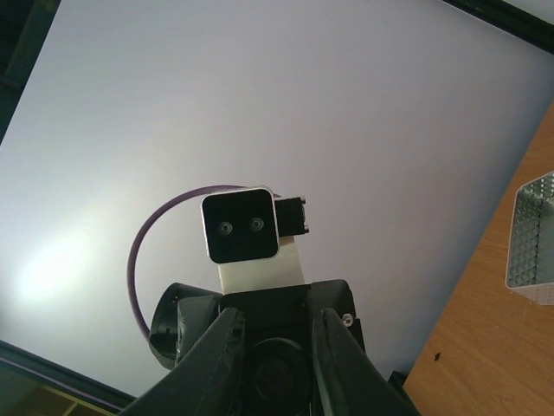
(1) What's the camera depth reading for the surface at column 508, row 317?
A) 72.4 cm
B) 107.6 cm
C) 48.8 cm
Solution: C) 48.8 cm
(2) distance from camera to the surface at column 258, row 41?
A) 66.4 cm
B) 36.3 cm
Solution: A) 66.4 cm
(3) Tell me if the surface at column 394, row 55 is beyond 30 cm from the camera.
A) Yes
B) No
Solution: A) Yes
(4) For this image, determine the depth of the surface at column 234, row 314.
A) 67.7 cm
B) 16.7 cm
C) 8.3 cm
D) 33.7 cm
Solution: C) 8.3 cm
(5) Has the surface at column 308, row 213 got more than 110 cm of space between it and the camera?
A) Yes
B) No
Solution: B) No
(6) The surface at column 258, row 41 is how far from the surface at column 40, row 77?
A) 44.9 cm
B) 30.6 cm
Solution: A) 44.9 cm
